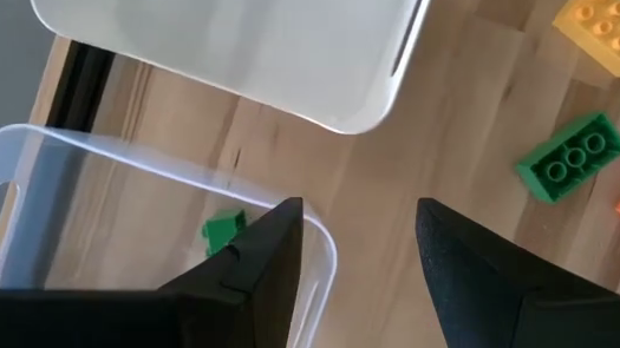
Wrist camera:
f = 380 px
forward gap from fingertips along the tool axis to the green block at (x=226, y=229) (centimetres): 11.7
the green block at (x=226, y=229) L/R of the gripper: left
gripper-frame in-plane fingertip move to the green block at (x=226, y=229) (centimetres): 7.8 to the left and 7.6 down
